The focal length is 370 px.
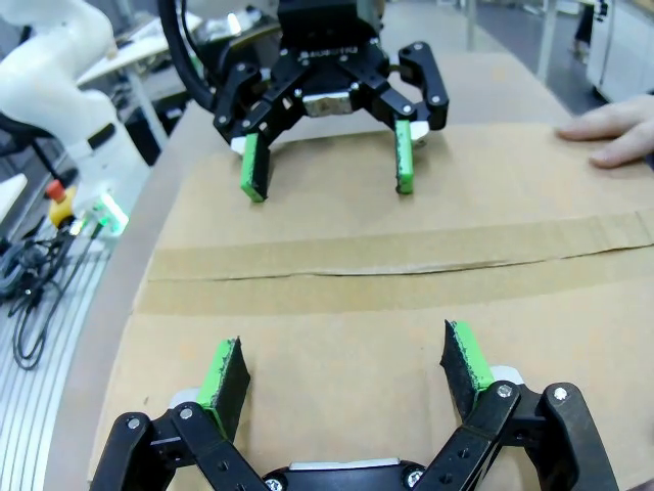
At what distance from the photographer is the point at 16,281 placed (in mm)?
548

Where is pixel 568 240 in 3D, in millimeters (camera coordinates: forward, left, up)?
(161, -122, 7)

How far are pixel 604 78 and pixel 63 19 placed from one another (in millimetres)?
2697

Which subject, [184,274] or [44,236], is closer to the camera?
[184,274]

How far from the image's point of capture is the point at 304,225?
211mm

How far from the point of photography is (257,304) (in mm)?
183

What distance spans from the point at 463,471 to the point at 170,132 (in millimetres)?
1950

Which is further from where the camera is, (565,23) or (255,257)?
(565,23)

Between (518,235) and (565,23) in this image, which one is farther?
(565,23)

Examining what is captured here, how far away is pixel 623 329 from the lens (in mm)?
124

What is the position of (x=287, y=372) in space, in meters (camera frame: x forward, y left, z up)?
(0.151, 0.017, -0.049)

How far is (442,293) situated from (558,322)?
0.056 meters

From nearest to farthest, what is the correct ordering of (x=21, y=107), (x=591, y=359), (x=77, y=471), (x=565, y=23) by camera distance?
(x=591, y=359) < (x=77, y=471) < (x=21, y=107) < (x=565, y=23)

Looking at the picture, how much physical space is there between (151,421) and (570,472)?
0.117 metres

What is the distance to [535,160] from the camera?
21.2 centimetres

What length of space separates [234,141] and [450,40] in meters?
3.274

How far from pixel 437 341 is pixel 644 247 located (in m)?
0.127

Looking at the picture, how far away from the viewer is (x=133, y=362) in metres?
0.168

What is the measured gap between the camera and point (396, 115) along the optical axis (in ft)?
0.677

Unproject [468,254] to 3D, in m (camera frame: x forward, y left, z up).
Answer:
(0.180, -0.072, 0.000)

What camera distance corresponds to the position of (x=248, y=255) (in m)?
0.204

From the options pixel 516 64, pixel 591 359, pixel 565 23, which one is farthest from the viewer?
pixel 565 23

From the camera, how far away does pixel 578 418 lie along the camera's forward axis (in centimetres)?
7.3
